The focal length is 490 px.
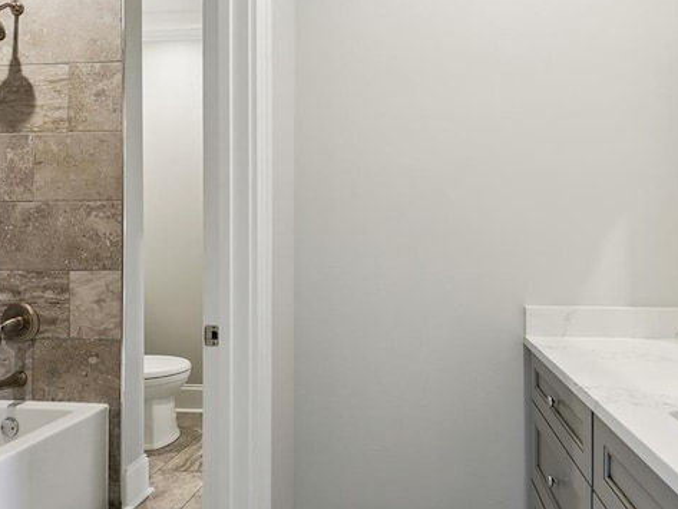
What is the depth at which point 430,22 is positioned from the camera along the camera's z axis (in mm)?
1741

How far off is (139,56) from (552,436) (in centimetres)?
215

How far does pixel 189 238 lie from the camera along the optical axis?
338cm

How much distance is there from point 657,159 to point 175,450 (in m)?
2.70

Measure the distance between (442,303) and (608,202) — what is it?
0.68m

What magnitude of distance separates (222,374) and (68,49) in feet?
5.54

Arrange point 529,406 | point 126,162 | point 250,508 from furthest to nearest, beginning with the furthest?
point 126,162
point 529,406
point 250,508

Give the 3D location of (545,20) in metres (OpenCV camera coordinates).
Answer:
(0.73, -0.82, 1.68)

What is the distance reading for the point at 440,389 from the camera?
1708 millimetres

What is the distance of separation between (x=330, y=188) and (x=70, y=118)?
3.94ft

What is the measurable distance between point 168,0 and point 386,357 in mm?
2812

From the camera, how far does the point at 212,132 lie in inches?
51.3

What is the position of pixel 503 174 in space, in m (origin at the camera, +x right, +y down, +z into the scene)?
(0.59, -0.28, 1.69)

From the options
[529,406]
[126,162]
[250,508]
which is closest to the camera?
[250,508]

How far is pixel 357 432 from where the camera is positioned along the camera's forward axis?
5.73ft

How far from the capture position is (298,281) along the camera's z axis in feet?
5.89

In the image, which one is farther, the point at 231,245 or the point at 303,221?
the point at 303,221

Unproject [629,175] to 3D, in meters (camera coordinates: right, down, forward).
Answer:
(1.01, -0.28, 1.62)

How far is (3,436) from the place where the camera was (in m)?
2.17

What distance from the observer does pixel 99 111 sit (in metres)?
2.16

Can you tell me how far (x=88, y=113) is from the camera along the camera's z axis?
2172 millimetres

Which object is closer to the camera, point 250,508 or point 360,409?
point 250,508

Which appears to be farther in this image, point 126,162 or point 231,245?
point 126,162
